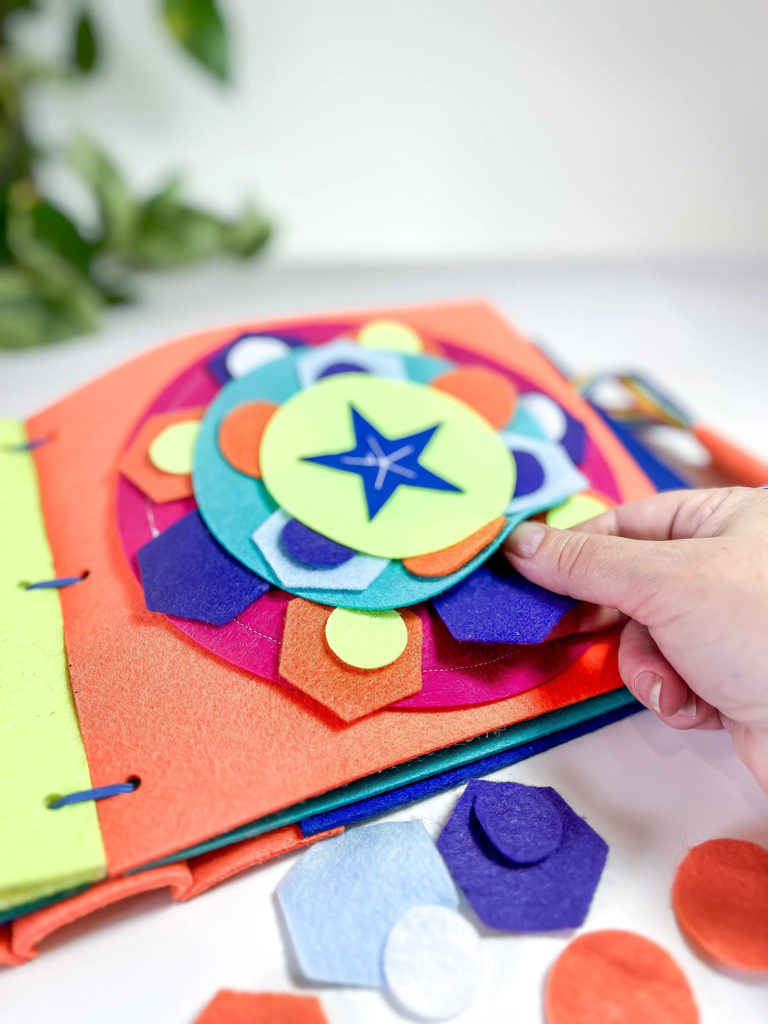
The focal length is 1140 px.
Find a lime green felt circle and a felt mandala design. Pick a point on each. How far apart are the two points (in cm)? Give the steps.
Lime green felt circle: at (406, 505), depth ≈ 33.9 cm
Felt mandala design: at (355, 513), depth ≈ 33.5 cm
Difference in the image plane ≈ 1.5 cm
Depth difference = 33.9 - 33.5 = 0.4 cm
Distance = √(difference in the image plane² + depth difference²) = √(1.5² + 0.4²) = 1.6 cm
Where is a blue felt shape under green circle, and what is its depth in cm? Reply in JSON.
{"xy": [254, 502], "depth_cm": 34.3}
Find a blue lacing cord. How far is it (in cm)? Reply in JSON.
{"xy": [94, 794], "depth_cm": 29.0}
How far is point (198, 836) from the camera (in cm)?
28.7
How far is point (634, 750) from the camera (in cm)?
33.5
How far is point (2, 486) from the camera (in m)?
0.37
